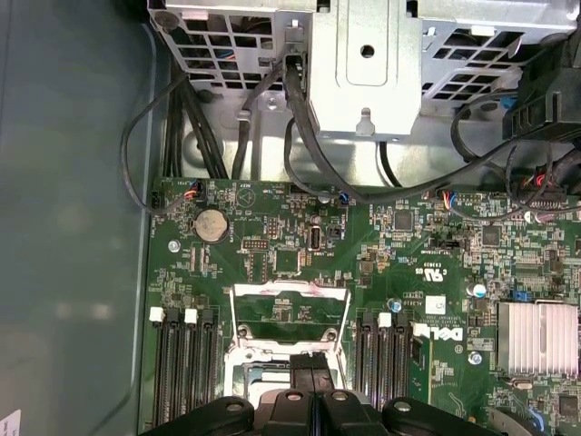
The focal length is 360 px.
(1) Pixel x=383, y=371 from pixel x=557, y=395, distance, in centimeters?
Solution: approx 11.4 cm
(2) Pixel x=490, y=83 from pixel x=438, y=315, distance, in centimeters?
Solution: approx 14.7 cm
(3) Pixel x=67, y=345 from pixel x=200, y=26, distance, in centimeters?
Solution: approx 15.7 cm
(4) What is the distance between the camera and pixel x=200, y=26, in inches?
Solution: Looks like 6.8 in.
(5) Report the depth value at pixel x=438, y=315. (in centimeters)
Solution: I'd estimate 22.9 cm.
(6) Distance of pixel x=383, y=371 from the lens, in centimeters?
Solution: About 22.4 cm from the camera.
